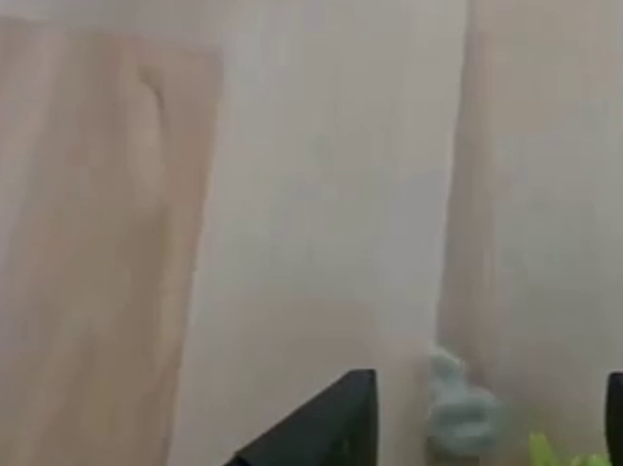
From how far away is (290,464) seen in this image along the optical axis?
0.072 m

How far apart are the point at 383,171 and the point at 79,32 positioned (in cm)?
5.8

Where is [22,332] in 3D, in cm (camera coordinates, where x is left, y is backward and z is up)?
(4.6, -12.0, -1.6)

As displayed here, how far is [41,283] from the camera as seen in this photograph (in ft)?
0.398

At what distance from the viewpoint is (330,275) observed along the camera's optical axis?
0.123 m

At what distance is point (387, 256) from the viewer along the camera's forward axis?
12.4cm

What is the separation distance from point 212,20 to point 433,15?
4.1cm

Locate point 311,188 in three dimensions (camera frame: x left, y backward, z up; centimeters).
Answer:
(-0.1, -12.6, 0.8)

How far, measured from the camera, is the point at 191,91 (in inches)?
5.08

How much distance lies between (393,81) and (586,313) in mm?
57

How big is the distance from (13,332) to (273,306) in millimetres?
41

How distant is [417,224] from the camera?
125mm

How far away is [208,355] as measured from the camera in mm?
120

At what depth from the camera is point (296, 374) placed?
0.119m

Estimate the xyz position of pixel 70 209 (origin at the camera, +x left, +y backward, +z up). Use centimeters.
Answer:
(4.0, -12.4, 0.4)

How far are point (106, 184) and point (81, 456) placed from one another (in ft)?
0.149

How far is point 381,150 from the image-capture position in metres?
0.128

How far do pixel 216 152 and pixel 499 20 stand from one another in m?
0.061
